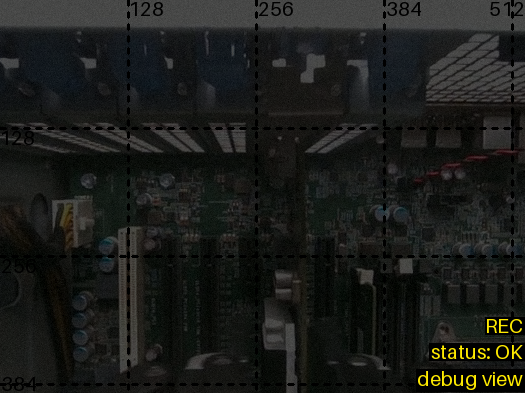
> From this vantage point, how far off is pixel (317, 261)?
213 mm
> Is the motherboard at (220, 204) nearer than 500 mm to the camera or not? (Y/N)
Y
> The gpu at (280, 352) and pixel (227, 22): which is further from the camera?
The gpu at (280, 352)
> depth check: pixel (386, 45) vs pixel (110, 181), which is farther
Pixel (110, 181)
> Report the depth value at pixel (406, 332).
215 mm
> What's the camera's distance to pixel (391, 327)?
213 mm
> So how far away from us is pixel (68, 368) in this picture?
206 mm
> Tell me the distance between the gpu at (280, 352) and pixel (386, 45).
105 mm
